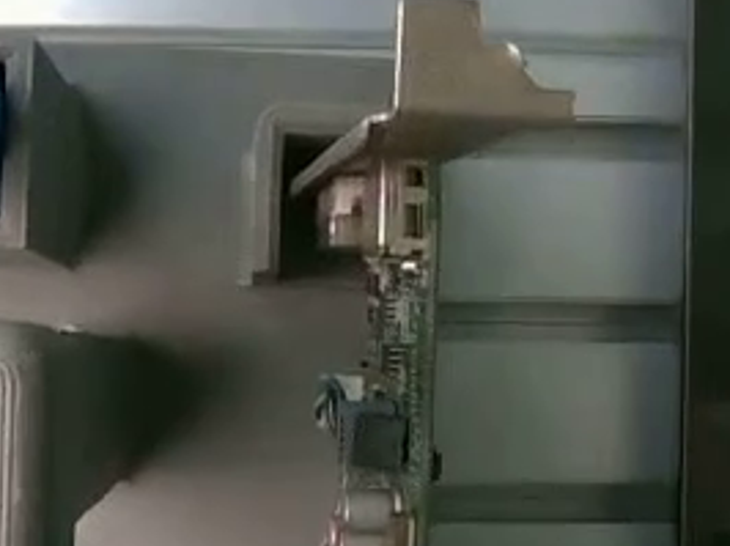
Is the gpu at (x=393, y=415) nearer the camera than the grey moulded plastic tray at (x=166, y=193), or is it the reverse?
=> the gpu
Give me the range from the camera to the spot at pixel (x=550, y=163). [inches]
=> 9 in
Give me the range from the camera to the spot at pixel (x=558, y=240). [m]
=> 0.24 m
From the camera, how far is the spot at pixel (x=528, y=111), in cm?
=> 11 cm
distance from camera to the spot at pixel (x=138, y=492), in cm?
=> 22 cm
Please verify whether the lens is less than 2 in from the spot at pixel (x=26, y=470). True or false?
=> false
